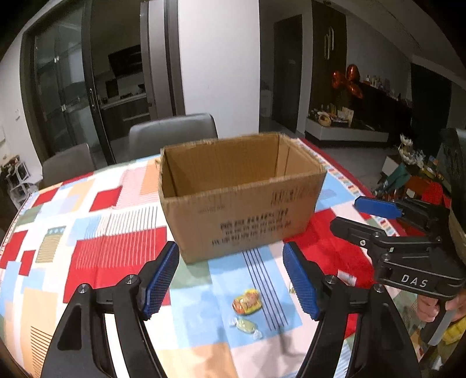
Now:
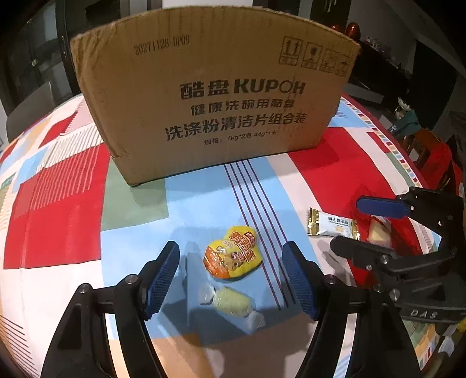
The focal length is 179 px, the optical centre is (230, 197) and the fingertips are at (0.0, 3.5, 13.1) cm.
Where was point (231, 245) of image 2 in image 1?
[246, 298]
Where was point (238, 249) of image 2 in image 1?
[249, 300]
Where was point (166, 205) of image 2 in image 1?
[210, 277]
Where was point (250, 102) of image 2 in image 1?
[256, 225]
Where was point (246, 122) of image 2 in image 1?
[255, 233]
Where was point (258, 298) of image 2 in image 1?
[259, 324]
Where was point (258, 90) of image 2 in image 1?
[260, 219]
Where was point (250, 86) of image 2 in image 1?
[255, 218]
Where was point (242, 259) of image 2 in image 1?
[251, 305]
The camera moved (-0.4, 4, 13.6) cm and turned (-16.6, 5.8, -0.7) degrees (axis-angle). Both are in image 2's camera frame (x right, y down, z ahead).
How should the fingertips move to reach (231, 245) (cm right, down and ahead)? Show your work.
Same point in image 1: (246, 298)
Lens distortion: too large to triangulate
Depth ≈ 12.2 cm
Right of the camera = (x - centre x) * depth / focal length = (231 - 230) * 12.2 / 179 = 0.1 cm
Down from the camera = (y - centre y) * depth / focal length = (245 - 197) * 12.2 / 179 = 3.3 cm
Offset = (right, down, depth) - fingertips = (0.1, 3.3, 12.2) - (0.0, 3.5, 13.1) = (0.1, -0.2, -0.9) cm
Between the fingers? yes
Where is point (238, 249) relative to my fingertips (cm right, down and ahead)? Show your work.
Same point in image 1: (249, 300)
Lens distortion: too large to triangulate
Depth ≈ 12.1 cm
Right of the camera = (x - centre x) * depth / focal length = (238 - 230) * 12.1 / 179 = 0.5 cm
Down from the camera = (y - centre y) * depth / focal length = (249 - 197) * 12.1 / 179 = 3.5 cm
Offset = (right, down, depth) - fingertips = (0.5, 3.5, 12.1) - (0.0, 3.5, 13.1) = (0.5, 0.0, -1.0) cm
Between the fingers? yes
